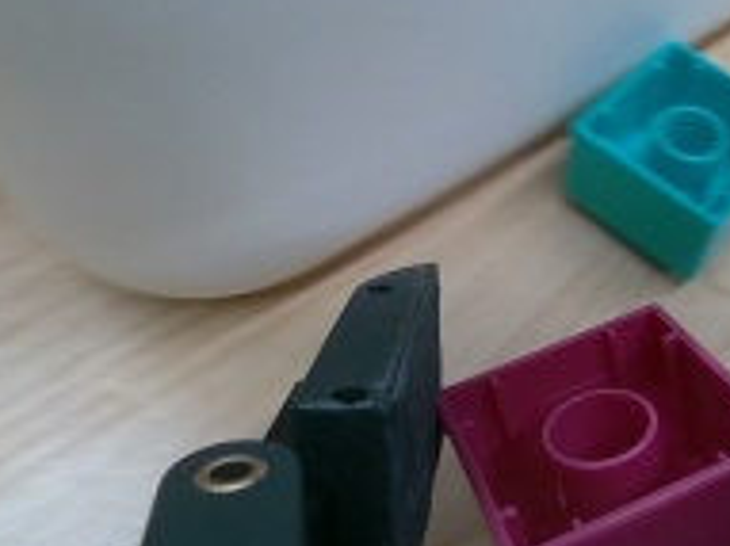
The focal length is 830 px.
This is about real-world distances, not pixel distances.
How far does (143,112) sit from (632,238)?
8.9cm

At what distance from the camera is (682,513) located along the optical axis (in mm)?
71

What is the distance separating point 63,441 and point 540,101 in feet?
0.33

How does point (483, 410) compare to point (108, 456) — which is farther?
point (108, 456)

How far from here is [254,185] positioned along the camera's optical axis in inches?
4.89

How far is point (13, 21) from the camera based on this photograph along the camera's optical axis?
0.311 feet

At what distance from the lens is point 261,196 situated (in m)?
0.13

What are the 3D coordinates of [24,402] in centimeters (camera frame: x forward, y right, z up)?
(15.0, -5.5, -2.2)

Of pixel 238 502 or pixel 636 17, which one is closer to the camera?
pixel 238 502

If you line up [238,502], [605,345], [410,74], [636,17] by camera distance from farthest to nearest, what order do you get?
[636,17], [410,74], [605,345], [238,502]

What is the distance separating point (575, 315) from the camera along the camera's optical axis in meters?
0.15

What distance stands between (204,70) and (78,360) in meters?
0.07

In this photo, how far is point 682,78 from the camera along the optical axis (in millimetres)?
153

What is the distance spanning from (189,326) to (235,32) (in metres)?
0.07

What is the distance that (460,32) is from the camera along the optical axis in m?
0.12

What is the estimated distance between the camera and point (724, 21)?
17.0 centimetres

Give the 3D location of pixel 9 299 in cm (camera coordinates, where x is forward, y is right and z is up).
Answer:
(16.1, -6.2, -0.5)

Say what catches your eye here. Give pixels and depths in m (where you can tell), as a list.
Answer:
- teal brick (686, 154): 0.140 m
- magenta brick (647, 532)
- white bin (284, 17): 0.104 m
